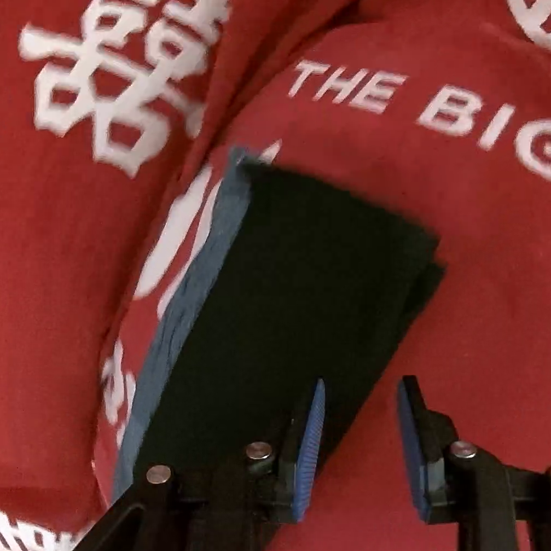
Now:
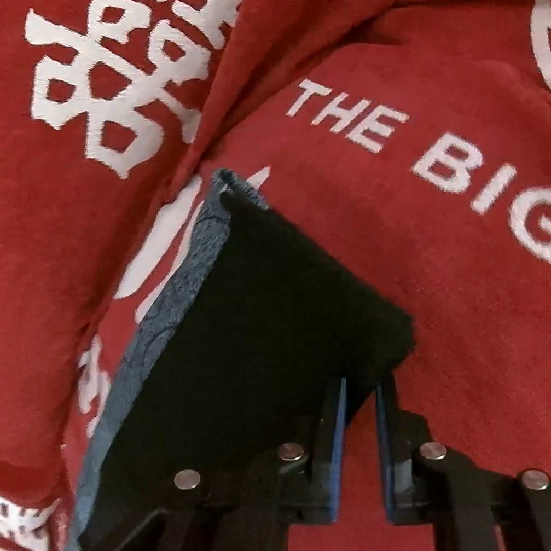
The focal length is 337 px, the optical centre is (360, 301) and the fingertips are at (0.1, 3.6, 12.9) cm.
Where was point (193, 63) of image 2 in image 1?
[191, 59]
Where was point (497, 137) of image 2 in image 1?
[492, 83]
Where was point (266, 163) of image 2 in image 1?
[276, 138]
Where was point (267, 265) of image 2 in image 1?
[292, 223]
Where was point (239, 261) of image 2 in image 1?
[263, 223]
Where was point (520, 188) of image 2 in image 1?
[520, 123]
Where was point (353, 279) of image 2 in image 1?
[380, 215]
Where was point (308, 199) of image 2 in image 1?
[323, 163]
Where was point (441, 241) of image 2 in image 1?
[456, 178]
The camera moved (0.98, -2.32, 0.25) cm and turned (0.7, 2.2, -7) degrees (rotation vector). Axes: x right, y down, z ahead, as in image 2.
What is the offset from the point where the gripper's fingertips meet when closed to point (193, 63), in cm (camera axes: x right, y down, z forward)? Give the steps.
Match in image 1: (191, 59)
Lens distortion: too large to triangulate
Depth by eye ≈ 17.7 cm
Right of the camera ≈ -12.1 cm
Down from the camera ≈ -17.3 cm
From the fingertips = (right, down, depth) - fingertips = (-12.1, -17.3, 17.7) - (0.1, 3.6, 12.9) = (-12.2, -20.9, 4.8) cm
Would the fingertips close on that exact spot? no
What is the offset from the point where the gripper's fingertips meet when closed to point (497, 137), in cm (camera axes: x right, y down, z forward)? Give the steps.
Match in image 1: (492, 83)
Lens distortion: too large to triangulate
Depth by eye ≈ 14.5 cm
Right of the camera ≈ 6.9 cm
Down from the camera ≈ -8.2 cm
From the fingertips = (right, down, depth) - fingertips = (6.9, -8.2, 14.5) - (0.1, 3.6, 12.9) = (6.8, -11.8, 1.6) cm
Would the fingertips close on that exact spot? no
